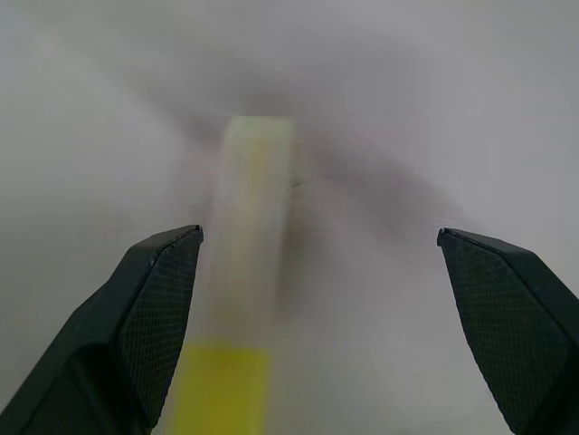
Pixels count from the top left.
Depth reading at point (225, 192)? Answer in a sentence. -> The distance from the camera to point (225, 192) is 5.1in.
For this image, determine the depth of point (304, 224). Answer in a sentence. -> The camera's distance to point (304, 224) comes out to 5.0in.
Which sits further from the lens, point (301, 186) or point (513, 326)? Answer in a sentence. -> Comparing point (301, 186) and point (513, 326), the more distant object is point (301, 186).
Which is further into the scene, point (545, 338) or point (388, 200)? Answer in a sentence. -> Of point (545, 338) and point (388, 200), the camera is farther from point (388, 200).
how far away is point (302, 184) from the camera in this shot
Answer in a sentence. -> Relative to the camera, point (302, 184) sits at a depth of 5.2in.
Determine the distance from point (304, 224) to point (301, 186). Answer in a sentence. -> The 3D distance between point (304, 224) and point (301, 186) comes to 0.6in.
